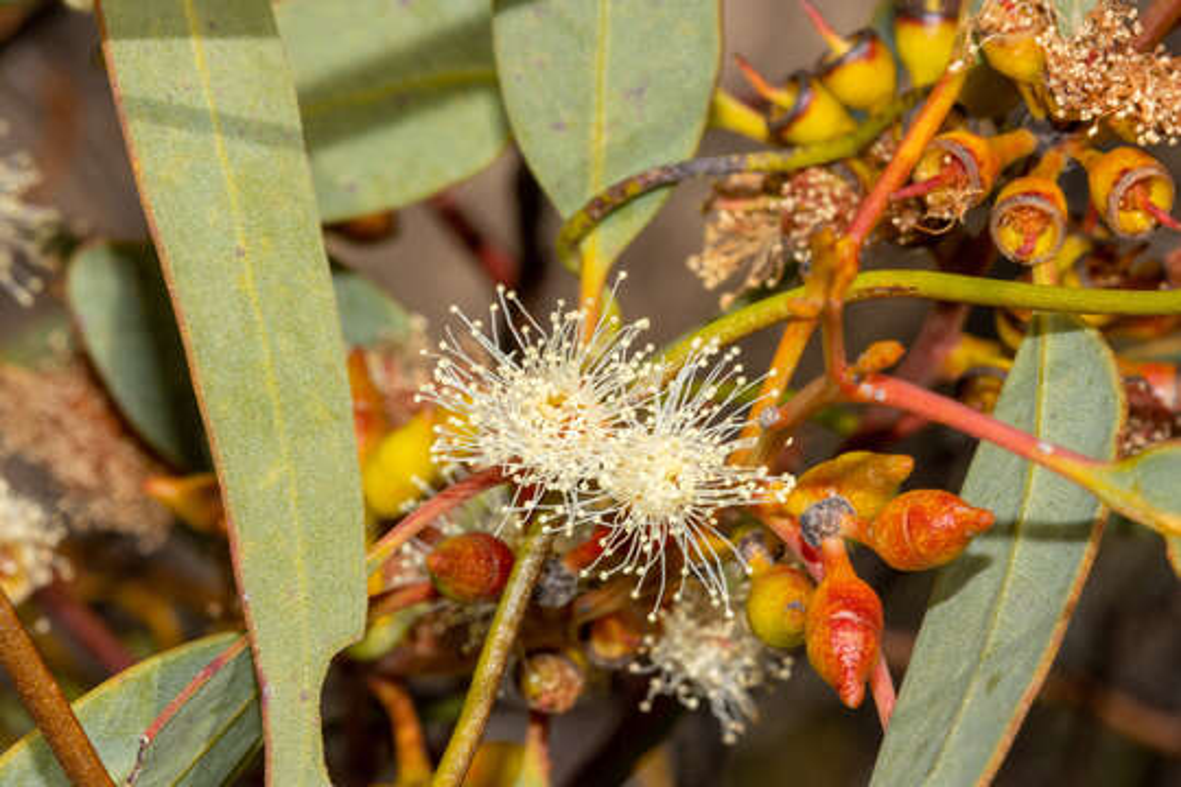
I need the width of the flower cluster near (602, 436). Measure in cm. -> 1.7cm
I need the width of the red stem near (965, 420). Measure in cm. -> 0.2cm
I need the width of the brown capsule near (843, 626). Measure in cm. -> 0.5cm
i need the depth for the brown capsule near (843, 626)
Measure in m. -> 0.138m
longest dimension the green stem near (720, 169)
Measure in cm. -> 3.1cm
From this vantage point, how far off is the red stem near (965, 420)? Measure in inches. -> 5.6in
